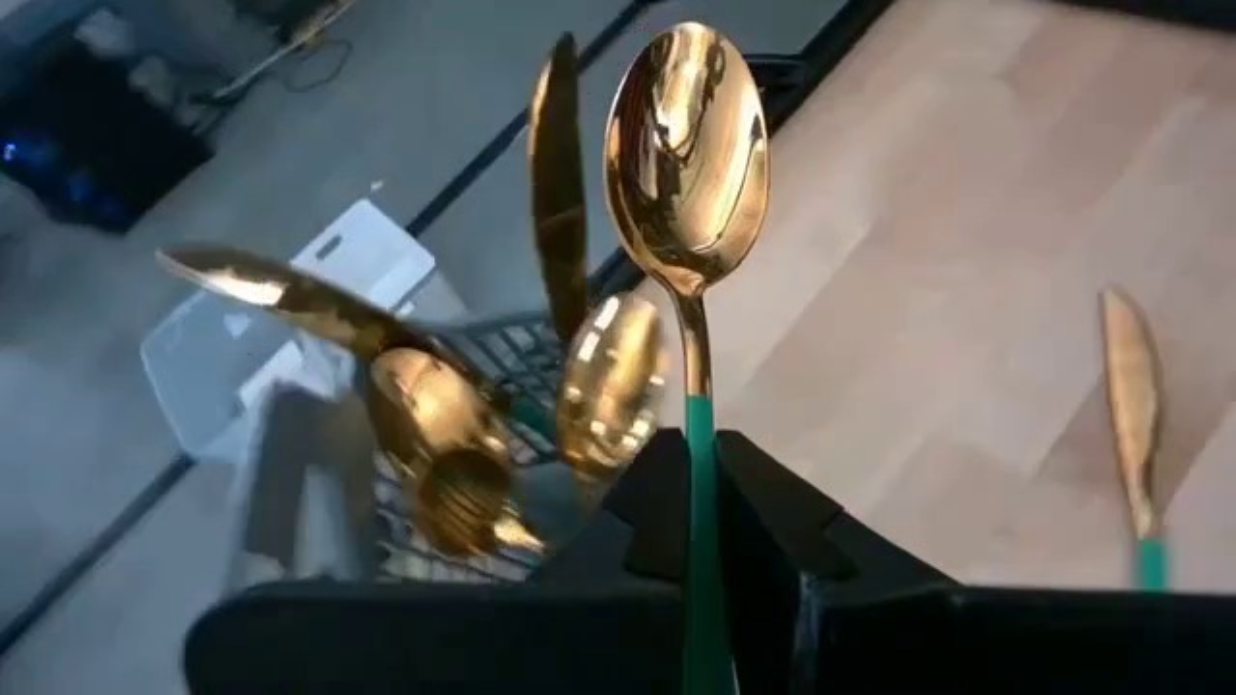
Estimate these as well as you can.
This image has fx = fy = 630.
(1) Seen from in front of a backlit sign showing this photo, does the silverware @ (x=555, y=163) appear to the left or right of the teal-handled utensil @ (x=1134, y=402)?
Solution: left
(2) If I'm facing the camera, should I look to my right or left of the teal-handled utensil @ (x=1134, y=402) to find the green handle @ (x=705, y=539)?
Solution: right
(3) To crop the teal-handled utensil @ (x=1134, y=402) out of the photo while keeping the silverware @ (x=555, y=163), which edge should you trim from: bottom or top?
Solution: bottom
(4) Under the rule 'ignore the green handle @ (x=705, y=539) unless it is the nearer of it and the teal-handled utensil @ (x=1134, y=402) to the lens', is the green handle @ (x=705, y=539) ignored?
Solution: no
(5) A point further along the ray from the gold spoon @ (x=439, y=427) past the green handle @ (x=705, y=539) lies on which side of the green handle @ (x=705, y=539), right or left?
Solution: right
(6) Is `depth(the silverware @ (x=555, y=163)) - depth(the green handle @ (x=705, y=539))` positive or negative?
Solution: positive
